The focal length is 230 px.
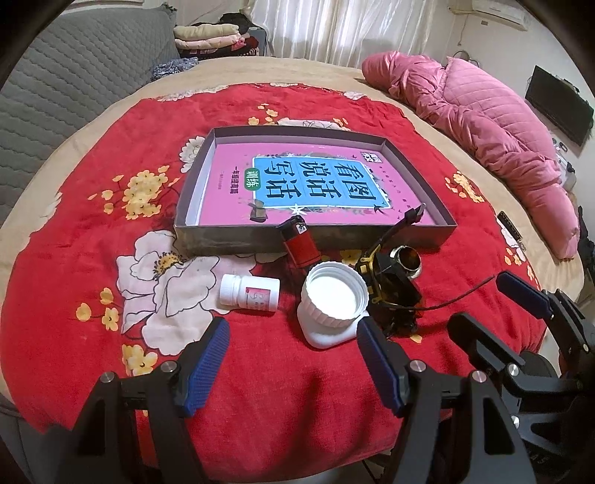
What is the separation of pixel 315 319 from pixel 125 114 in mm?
677

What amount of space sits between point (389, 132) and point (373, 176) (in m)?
0.241

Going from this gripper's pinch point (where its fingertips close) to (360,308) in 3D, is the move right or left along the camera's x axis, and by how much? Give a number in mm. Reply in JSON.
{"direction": "right", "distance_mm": 49}

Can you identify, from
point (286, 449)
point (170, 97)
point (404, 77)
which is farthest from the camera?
point (404, 77)

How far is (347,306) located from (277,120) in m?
0.392

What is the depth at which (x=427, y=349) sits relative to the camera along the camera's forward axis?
0.564ft

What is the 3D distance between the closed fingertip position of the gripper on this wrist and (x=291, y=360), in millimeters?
50

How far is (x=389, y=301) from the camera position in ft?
0.605

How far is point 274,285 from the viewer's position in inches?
6.95

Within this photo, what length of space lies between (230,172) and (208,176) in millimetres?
28

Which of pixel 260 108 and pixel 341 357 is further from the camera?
pixel 260 108

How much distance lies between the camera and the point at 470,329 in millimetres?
89

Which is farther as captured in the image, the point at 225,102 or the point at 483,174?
the point at 483,174

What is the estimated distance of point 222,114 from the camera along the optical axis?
38.3cm

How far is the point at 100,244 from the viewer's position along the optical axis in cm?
18.5

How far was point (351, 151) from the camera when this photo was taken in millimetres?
350

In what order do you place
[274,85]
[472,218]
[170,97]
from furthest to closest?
[274,85] → [170,97] → [472,218]

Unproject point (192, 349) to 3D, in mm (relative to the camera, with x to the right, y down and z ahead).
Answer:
(-44, 38, 85)

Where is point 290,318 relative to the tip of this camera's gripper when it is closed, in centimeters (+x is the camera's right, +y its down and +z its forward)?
(-0.4, 1.3, 5.3)

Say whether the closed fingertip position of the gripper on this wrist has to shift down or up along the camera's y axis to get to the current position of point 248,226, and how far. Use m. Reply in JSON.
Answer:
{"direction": "up", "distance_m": 0.062}

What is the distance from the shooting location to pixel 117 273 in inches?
6.64

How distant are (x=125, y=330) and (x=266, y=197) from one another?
0.200m

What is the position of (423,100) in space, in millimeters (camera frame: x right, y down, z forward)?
(495, -614, 613)

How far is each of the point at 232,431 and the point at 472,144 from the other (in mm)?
916

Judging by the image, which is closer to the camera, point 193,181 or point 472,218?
point 193,181

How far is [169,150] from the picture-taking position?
29.4 cm

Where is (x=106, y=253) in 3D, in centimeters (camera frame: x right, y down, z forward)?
(-19.9, -0.7, 17.9)
